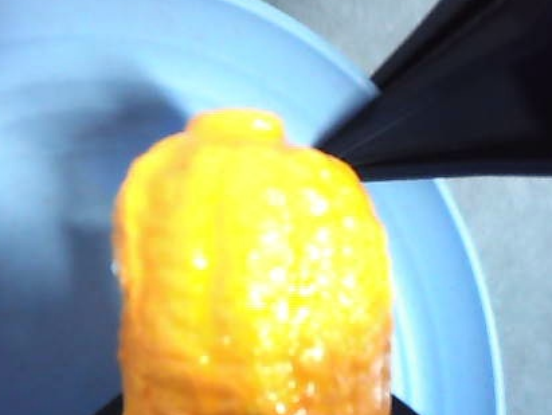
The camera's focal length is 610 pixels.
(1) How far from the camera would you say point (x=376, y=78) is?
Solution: 15.2 centimetres
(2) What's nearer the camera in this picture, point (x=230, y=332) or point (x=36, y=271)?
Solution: point (x=230, y=332)
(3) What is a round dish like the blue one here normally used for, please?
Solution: It is normally used for holding or serving food.
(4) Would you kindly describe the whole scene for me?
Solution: A bright yellow-orange object with a bumpy surface, resembling an ear of corn, fills the lower middle of the view. Behind it is a round blue dish on a grey surface. A dark gripper finger reaches in from the upper right.
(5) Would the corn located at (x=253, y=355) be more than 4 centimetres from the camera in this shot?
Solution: yes
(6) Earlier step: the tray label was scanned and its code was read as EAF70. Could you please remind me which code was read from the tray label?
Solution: The code read from the tray label was EAF70.
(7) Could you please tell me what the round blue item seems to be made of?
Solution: It appears to be made of plastic.
